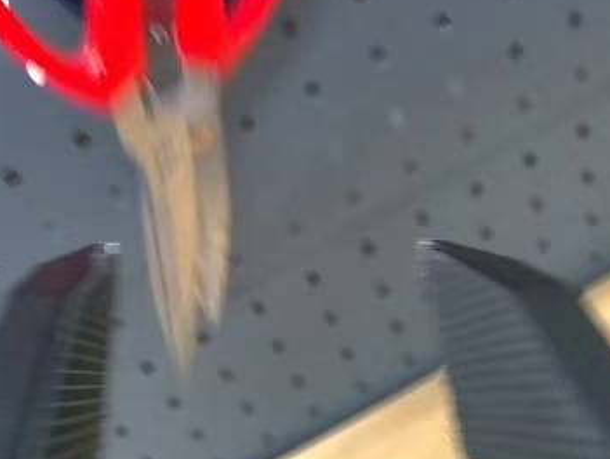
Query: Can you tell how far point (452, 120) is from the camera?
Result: 0.241 m
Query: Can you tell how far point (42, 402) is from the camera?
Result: 0.065 m
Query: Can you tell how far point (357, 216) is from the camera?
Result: 0.247 m
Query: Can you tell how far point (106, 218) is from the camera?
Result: 0.204 m
